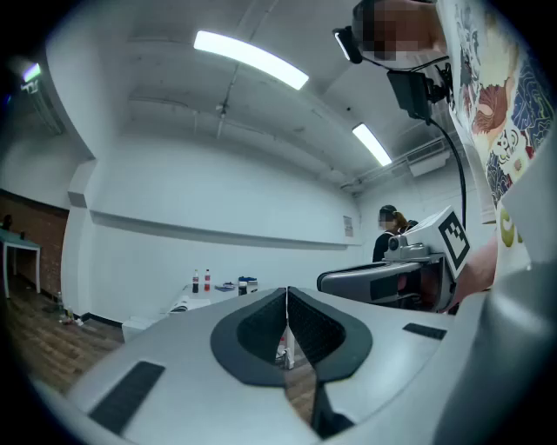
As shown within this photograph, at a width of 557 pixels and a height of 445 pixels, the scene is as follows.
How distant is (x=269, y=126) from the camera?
2100 mm

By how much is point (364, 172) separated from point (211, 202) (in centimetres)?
365.2

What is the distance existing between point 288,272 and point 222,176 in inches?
82.11

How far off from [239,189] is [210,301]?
1677 mm

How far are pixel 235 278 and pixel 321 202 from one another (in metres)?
2.45

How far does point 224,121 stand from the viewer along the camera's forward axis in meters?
1.71

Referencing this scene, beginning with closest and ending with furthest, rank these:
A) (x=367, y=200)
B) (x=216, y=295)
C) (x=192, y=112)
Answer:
(x=216, y=295), (x=192, y=112), (x=367, y=200)

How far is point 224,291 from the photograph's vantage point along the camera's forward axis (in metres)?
1.42

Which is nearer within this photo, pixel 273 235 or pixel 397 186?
pixel 273 235

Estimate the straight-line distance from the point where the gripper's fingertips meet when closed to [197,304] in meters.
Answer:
1.23

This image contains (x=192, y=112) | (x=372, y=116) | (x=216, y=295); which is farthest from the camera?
(x=372, y=116)

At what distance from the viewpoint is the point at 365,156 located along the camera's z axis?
2586mm

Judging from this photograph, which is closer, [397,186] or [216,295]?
[216,295]

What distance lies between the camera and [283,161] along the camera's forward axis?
8.919 ft

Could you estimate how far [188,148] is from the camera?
5.766ft

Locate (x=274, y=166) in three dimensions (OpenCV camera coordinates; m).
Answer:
(-0.173, -1.162, 2.574)

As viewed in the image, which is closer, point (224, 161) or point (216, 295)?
point (216, 295)

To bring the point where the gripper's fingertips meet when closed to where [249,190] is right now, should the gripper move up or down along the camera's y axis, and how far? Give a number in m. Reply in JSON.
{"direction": "up", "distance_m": 0.606}

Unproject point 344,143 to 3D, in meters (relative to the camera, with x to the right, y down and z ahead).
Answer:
(1.281, -1.662, 2.374)

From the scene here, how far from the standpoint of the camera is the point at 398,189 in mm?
2758

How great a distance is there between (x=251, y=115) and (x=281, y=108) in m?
0.54

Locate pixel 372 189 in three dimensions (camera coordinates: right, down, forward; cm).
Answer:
(267.0, -100.8, 341.1)

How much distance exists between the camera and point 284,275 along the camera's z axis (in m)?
2.34

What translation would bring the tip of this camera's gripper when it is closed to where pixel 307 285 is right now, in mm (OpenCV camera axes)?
(501, 1248, 2437)

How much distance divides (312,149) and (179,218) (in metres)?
2.76

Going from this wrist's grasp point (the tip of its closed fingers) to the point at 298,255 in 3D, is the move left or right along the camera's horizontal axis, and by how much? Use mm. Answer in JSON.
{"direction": "right", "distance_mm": 294}

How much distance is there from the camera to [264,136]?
2.15 m
